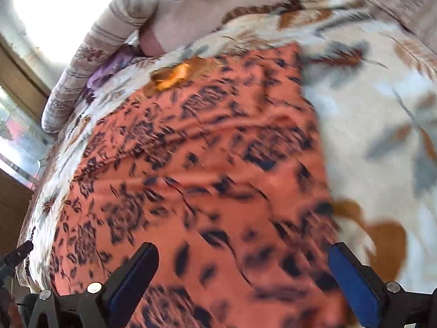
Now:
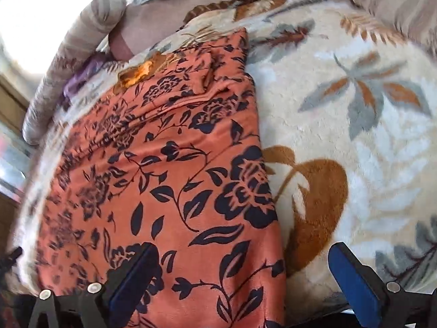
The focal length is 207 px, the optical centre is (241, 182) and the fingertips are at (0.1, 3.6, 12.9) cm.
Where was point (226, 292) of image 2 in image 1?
out of view
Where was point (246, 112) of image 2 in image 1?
[314, 155]
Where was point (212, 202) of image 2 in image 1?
[277, 259]
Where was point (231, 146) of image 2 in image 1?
[298, 195]
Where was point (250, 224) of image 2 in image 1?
[318, 289]
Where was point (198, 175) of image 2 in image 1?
[259, 223]
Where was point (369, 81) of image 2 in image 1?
[429, 129]
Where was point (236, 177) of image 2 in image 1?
[304, 234]
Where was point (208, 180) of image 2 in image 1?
[272, 232]
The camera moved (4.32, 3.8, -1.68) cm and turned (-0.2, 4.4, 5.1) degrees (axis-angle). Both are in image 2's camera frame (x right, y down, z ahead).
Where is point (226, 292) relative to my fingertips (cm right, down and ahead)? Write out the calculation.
Match in image 1: out of view, so can't triangulate
Depth ≈ 13.1 cm
Right of the camera ≈ -1.1 cm
Down from the camera ≈ 7.8 cm
From the fingertips = (right, down, depth) - fingertips = (-1.1, 7.8, 13.1) - (0.1, 3.6, 12.9) = (-1.2, 4.2, 0.2) cm
Would closing now pinch that exact spot? no
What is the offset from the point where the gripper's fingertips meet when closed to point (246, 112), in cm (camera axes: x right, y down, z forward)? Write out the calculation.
Match in image 1: (314, 155)
Lens distortion: small
With the camera's turn undone = (314, 155) rotated by (0.2, -4.4, -5.1) degrees = (294, 149)
Shift in x = 294 - 246 = 48 px
Pixels from centre = 294 - 241 = 53 px
Depth = (focal length · move right - pixels from centre · move ahead) / shift = (207 · 4.32 - 53 · (-1.68)) / 48 = (894.24 - (-89.04)) / 48 = 983.28 / 48 = 20.5 cm
Right of the camera ≈ 0.5 cm
Down from the camera ≈ -7.2 cm
From the fingertips = (right, down, depth) - fingertips = (0.5, -7.2, 20.5) - (0.1, 3.6, 12.9) = (0.4, -10.8, 7.6) cm
Would closing now pinch that exact spot? no
